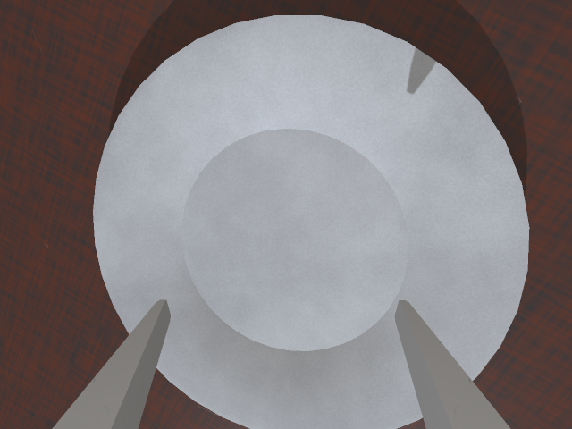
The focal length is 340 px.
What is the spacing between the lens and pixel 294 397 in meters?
0.162

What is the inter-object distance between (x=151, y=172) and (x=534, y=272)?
0.165 m

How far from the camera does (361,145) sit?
136 mm

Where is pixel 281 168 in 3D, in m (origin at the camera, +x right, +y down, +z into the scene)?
(-0.002, -0.020, 0.147)

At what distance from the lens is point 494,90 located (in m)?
0.127

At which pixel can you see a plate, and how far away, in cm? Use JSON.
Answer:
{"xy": [308, 221], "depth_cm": 14.9}

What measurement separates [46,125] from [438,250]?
0.635ft

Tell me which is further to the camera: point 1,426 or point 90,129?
point 1,426

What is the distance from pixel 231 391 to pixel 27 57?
190mm

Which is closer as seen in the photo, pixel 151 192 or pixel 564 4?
pixel 564 4

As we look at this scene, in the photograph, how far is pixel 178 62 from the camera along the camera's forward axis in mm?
136

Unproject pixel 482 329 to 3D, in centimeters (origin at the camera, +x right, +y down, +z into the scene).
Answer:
(7.6, 4.4, 13.3)

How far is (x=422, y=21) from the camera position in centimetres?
12.7

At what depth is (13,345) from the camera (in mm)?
212

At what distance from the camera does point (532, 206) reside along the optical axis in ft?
0.434

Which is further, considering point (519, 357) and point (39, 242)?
point (39, 242)

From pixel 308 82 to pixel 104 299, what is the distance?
156 mm

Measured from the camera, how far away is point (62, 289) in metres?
0.194
